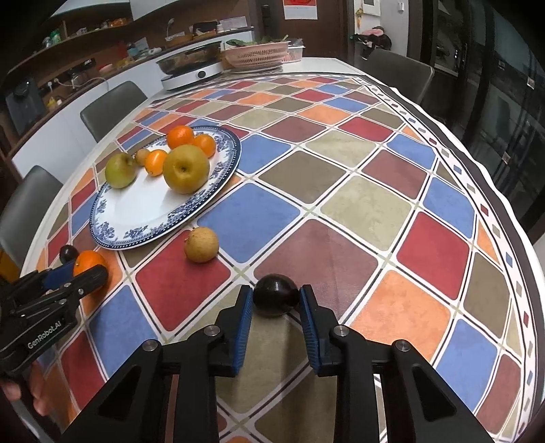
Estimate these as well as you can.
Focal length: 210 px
distance from camera to the spot at (281, 309)? 11.5 centimeters.
distance from camera to the spot at (396, 199)? 17.4 centimeters.
distance from camera to the spot at (121, 187)? 22.0 centimeters.
distance from camera to the spot at (423, 233)? 15.0 centimeters.
distance from camera to the spot at (399, 298)? 12.4 centimeters.
distance from camera to the spot at (345, 225)? 16.3 centimeters.
Estimate the true distance between the spot at (396, 199) and the spot at (345, 225). 6.4 centimeters.
